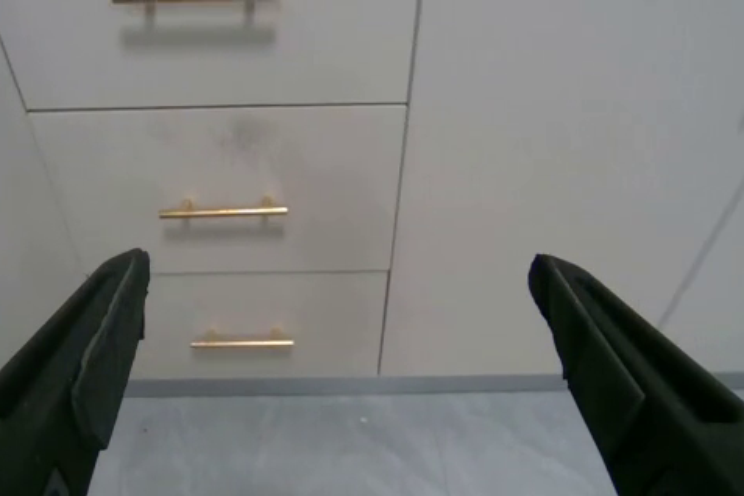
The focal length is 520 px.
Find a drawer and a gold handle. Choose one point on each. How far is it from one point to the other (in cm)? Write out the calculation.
Drawer: at (312, 52), depth ≈ 49.9 cm
Gold handle: at (187, 211), depth ≈ 59.2 cm
Gap in the image plane ≈ 20.2 cm
Depth gap = 59.2 − 49.9 = 9.3 cm
Straight-line distance = √(gap in the image plane² + depth gap²) = √(20.2² + 9.3²) = 22.2 cm
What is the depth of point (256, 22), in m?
0.480
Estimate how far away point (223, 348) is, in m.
0.734
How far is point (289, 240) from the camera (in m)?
0.638
